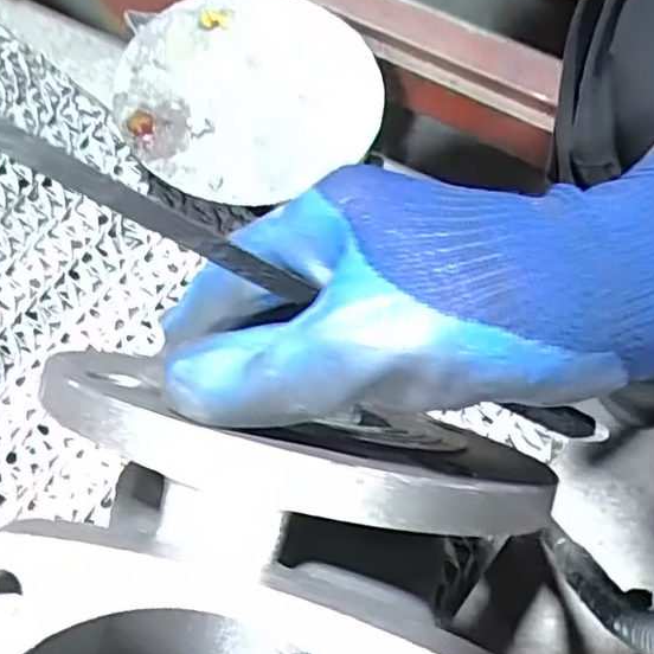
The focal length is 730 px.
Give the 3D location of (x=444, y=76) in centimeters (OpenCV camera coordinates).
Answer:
(10.5, -22.2, 65.3)

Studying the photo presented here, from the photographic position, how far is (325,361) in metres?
0.168

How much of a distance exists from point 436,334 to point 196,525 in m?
0.075

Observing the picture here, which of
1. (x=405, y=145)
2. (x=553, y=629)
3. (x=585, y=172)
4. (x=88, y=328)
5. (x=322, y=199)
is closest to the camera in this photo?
(x=322, y=199)

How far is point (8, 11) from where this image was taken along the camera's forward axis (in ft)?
2.544

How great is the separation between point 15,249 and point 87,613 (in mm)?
343

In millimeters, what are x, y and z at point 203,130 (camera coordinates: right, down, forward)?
(-75, -120, 449)

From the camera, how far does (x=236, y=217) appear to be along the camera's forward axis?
1.559 feet

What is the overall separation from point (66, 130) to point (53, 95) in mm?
30

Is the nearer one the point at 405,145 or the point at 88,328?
the point at 88,328

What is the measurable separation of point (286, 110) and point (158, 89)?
8.1cm

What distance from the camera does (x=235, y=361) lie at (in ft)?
0.583

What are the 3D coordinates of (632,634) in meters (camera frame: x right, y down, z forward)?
(0.154, 0.155, 0.369)

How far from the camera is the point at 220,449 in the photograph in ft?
0.594

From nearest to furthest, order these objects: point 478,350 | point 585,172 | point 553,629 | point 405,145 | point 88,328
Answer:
point 478,350
point 585,172
point 88,328
point 553,629
point 405,145

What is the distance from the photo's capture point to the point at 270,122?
0.467m

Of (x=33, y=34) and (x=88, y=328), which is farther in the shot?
(x=33, y=34)

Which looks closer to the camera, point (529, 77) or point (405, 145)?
point (529, 77)

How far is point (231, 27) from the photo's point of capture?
0.484 metres

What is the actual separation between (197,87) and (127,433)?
0.325 meters

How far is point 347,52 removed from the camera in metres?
0.493

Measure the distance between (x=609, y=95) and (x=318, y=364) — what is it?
21.1cm

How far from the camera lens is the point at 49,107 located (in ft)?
1.644
